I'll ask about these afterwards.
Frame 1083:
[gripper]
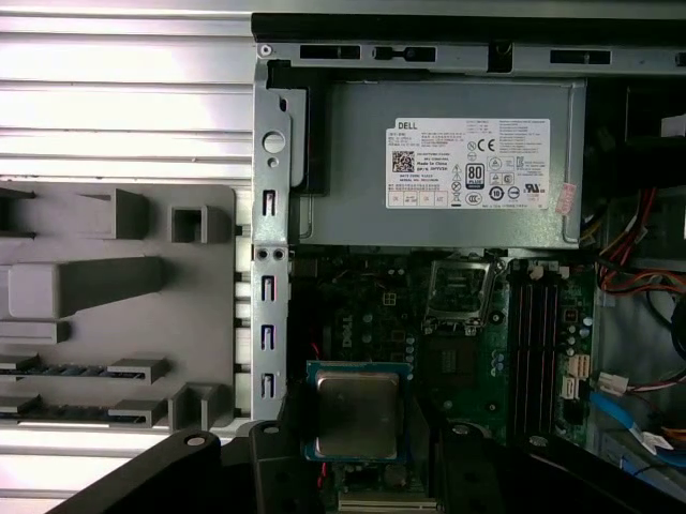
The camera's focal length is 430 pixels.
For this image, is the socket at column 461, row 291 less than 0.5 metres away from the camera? Yes.
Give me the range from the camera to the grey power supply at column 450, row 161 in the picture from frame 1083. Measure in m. 0.201 metres.
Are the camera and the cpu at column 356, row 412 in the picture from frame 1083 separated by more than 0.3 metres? No.
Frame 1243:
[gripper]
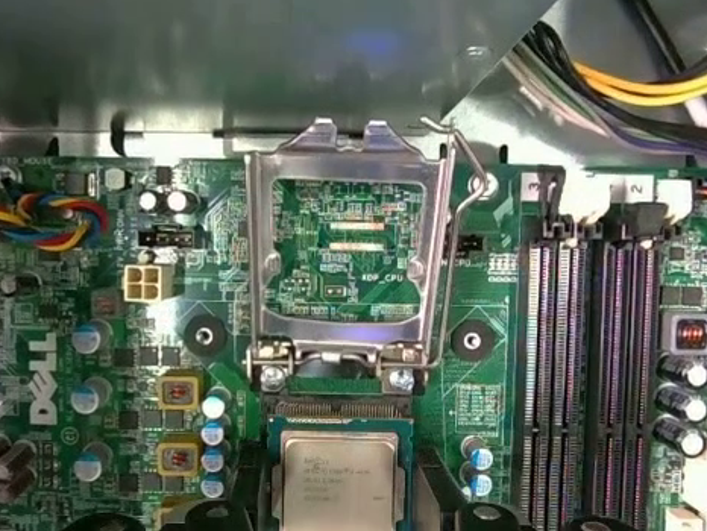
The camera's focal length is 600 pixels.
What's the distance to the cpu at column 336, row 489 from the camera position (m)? 0.153 metres.
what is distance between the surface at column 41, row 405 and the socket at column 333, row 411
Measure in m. 0.084 metres.
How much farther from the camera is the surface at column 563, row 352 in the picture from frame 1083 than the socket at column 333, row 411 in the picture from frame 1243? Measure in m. 0.186 metres.
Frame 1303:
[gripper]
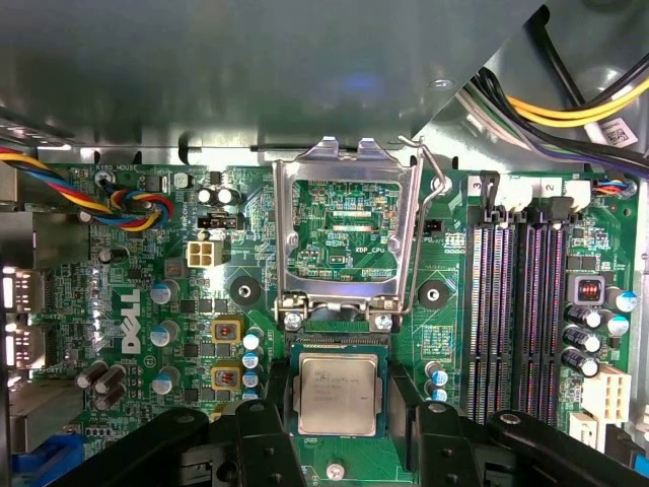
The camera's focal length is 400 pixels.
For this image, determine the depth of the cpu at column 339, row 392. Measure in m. 0.152 metres.
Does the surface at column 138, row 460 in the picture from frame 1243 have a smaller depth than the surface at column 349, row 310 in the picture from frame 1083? Yes.
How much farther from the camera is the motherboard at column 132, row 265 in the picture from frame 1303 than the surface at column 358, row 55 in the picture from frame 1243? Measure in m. 0.057 metres.
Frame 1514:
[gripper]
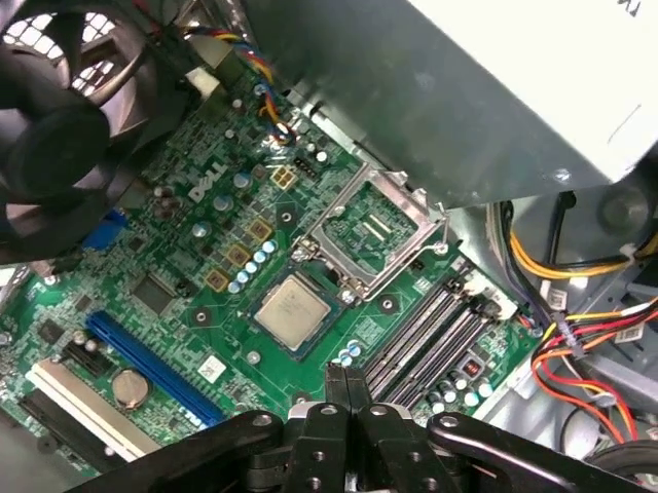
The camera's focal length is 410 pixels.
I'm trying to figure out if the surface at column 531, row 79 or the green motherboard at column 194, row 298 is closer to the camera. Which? The surface at column 531, row 79.
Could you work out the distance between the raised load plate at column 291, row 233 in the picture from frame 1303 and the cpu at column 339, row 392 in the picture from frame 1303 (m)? 0.062 metres.
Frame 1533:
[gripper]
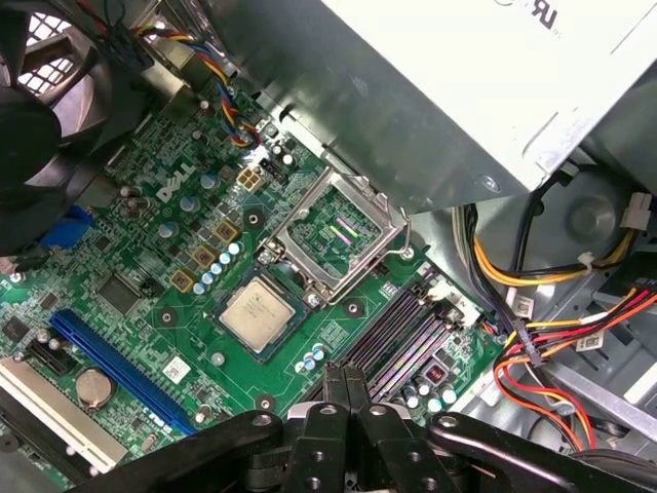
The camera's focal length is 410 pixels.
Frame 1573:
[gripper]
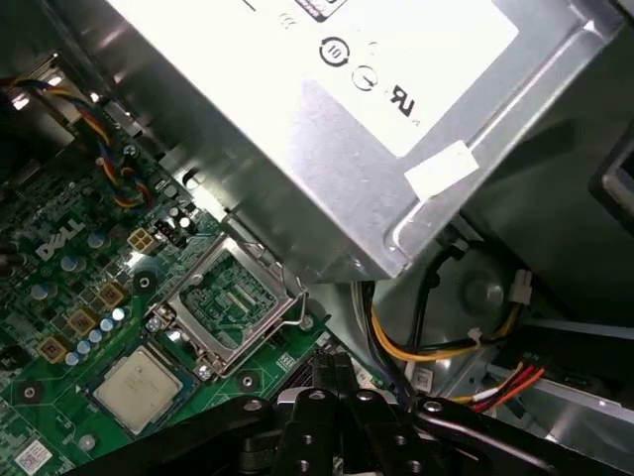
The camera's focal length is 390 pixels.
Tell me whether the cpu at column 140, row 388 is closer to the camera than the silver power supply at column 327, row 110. No.
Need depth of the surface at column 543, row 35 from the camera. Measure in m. 0.088 metres.
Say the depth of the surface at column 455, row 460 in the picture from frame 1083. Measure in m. 0.095 metres.
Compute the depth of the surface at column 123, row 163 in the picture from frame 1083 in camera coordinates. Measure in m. 0.360 metres.
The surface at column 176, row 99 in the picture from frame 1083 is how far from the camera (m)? 0.356 metres.
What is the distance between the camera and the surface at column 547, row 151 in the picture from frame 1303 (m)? 0.148 metres.
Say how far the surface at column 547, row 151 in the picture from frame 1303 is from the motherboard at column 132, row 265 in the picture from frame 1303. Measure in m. 0.166 metres.
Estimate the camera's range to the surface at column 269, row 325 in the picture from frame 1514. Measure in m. 0.227 metres.
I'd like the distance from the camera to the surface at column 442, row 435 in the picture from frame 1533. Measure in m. 0.101 metres.
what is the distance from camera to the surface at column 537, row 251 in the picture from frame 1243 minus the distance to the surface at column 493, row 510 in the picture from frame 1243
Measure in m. 0.055 metres.
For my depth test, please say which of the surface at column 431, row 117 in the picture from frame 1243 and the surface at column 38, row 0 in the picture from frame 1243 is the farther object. The surface at column 431, row 117 in the picture from frame 1243.
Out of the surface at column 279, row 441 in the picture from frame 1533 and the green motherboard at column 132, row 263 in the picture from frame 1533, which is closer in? The surface at column 279, row 441 in the picture from frame 1533.
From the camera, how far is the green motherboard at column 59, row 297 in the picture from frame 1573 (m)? 0.199 metres.
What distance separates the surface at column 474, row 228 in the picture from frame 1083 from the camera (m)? 0.203 metres.
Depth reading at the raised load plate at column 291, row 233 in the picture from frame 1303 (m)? 0.146 metres.
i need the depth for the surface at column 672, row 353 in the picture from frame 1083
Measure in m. 0.364 metres.
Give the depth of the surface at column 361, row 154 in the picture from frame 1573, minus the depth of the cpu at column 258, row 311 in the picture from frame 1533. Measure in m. -0.146 metres.
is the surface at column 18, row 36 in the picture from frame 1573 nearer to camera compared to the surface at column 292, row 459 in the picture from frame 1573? No.
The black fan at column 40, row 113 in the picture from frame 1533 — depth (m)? 0.130 metres.
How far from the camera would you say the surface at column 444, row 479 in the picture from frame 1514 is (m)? 0.078 metres.
